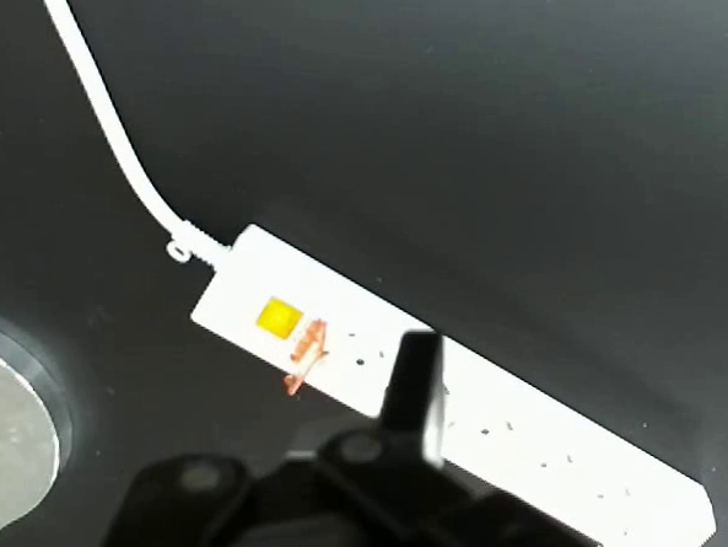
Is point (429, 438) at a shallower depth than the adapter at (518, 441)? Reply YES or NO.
YES.

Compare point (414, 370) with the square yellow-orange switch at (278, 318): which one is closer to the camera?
Point (414, 370).

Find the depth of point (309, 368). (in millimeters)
497 millimeters.

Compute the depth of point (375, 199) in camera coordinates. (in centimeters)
49.4 centimeters.

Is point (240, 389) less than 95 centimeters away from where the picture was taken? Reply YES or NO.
YES.

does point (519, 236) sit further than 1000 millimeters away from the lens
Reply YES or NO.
NO.

